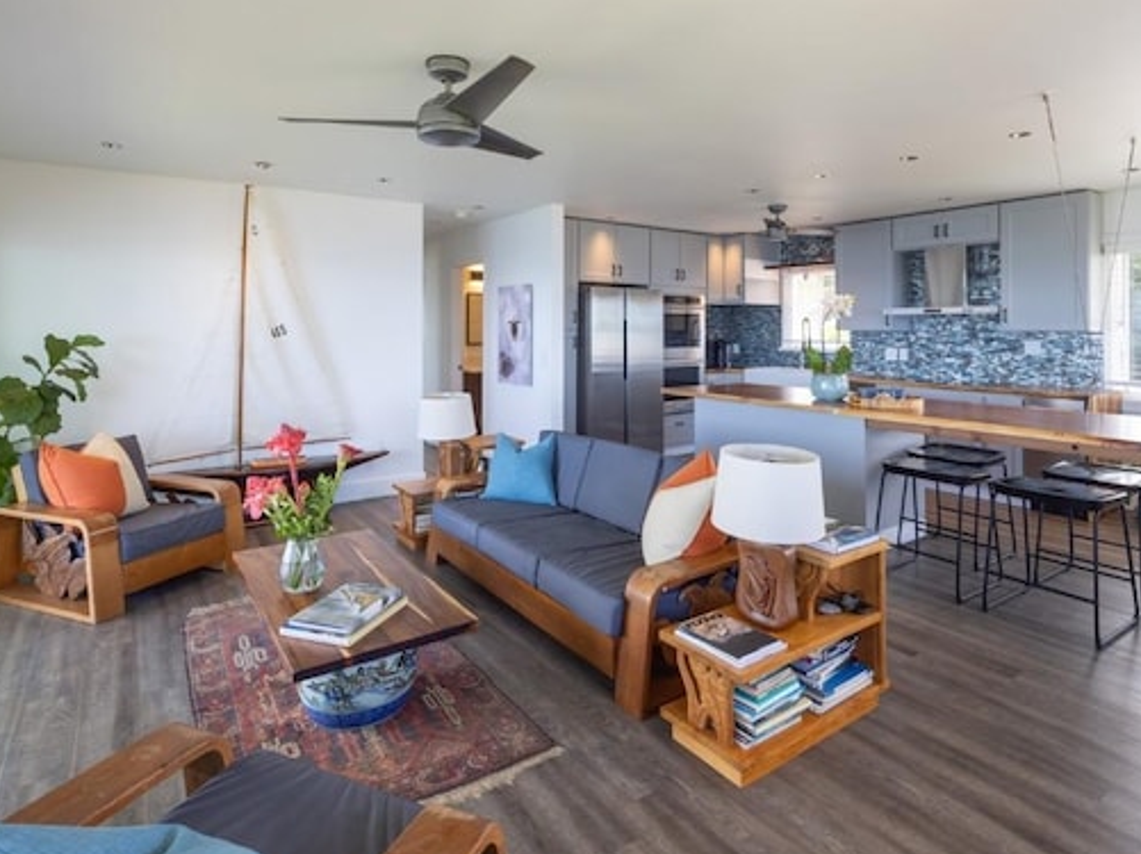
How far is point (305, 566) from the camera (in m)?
2.619
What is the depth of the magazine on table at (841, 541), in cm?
256.8
